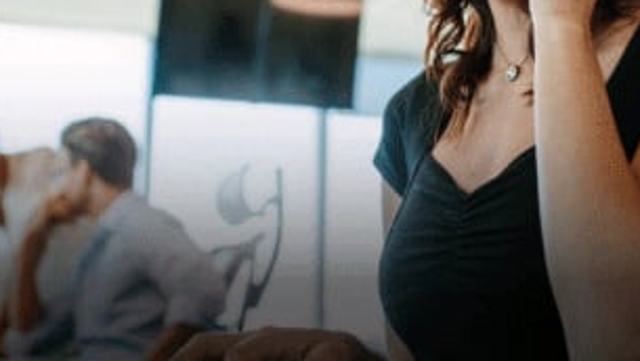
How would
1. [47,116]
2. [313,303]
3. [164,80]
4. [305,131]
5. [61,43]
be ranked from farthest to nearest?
[61,43]
[305,131]
[164,80]
[47,116]
[313,303]

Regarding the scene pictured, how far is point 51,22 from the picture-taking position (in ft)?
19.8

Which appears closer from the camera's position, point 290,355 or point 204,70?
point 290,355

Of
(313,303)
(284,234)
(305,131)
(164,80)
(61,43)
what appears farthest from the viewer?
(61,43)

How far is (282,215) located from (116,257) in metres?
0.25

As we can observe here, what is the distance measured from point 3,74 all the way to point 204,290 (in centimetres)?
61

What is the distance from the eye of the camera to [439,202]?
0.82 meters

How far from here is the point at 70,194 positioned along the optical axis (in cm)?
192

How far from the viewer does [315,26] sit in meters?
2.96

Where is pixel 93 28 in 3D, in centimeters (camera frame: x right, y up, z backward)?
(-125, 85, -615)

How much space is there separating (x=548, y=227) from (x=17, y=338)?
1251 millimetres

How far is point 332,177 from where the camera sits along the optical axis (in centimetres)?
113

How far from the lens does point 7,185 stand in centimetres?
191

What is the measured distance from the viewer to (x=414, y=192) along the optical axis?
857 mm

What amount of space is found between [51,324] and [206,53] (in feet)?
4.26

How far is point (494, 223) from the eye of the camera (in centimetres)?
76

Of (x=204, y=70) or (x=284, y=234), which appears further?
(x=204, y=70)

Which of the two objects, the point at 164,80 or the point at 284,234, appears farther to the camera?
the point at 164,80

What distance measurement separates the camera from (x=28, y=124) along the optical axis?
6.85 ft

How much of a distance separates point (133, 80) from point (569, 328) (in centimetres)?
535

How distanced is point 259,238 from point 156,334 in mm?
312

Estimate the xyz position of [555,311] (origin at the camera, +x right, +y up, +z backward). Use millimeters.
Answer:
(157, -87, -729)

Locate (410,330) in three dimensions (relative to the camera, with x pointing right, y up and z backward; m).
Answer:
(0.07, -0.11, -0.81)
